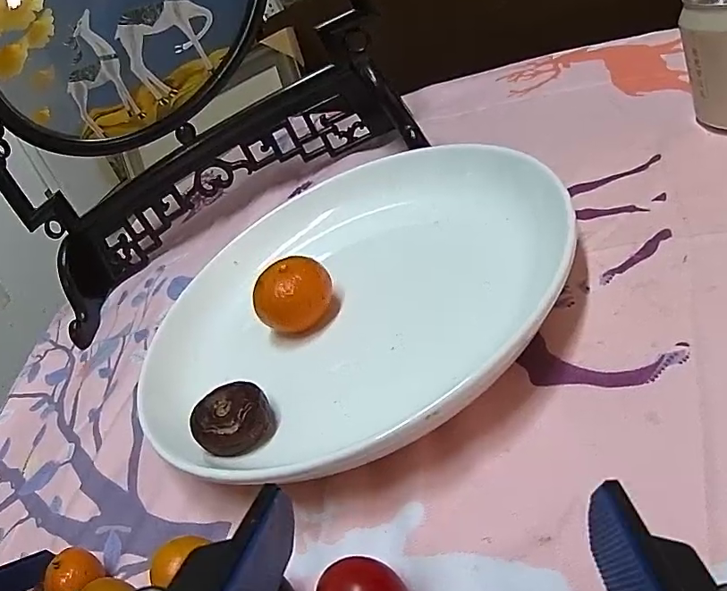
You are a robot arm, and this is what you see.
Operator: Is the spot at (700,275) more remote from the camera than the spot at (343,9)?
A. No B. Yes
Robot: A.
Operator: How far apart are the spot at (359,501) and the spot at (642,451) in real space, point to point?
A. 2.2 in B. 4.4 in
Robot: B.
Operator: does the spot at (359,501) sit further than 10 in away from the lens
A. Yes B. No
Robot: B.
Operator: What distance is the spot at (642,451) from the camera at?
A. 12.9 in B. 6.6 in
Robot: B.
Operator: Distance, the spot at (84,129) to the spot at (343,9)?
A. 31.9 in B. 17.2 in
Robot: A.
